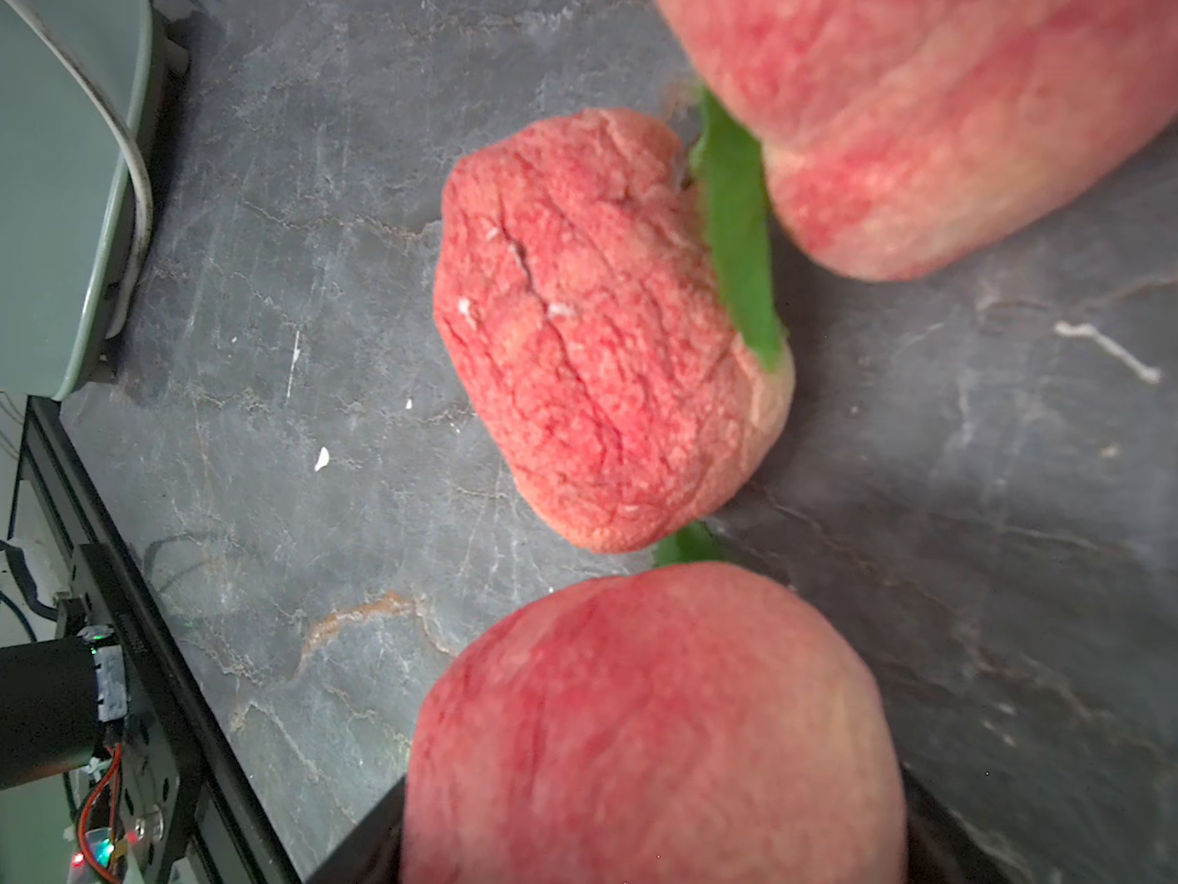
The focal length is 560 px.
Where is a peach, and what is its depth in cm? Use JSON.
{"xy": [581, 741], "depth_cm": 6.4}
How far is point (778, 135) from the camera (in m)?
0.07
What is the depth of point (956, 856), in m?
0.08
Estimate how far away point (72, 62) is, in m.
0.25
